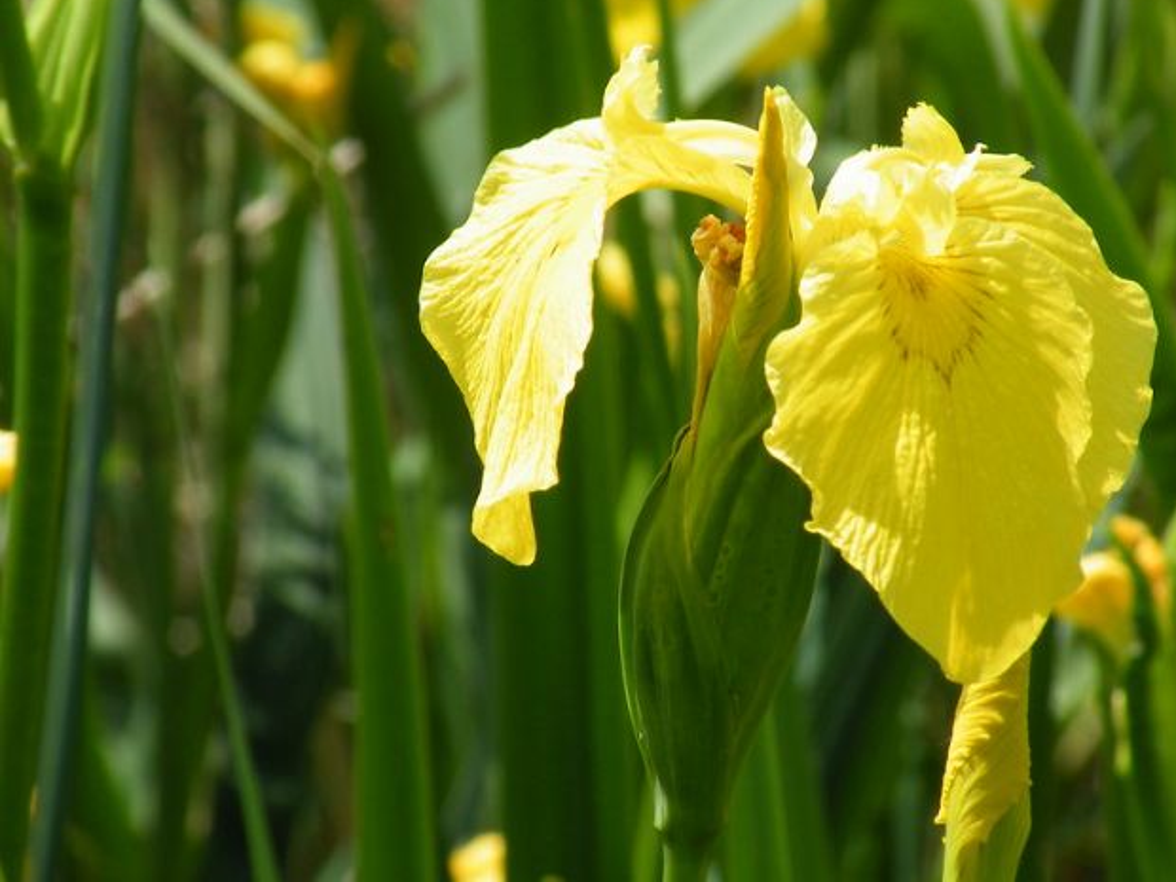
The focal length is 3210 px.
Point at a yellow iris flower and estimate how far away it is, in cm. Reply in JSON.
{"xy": [860, 359], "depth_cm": 35.2}
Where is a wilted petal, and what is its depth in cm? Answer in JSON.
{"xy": [547, 277], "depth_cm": 36.8}
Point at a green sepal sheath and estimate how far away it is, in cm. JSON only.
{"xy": [717, 551], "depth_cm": 37.3}
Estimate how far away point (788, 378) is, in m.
0.345
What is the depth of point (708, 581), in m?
0.374
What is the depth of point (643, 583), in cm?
37.6
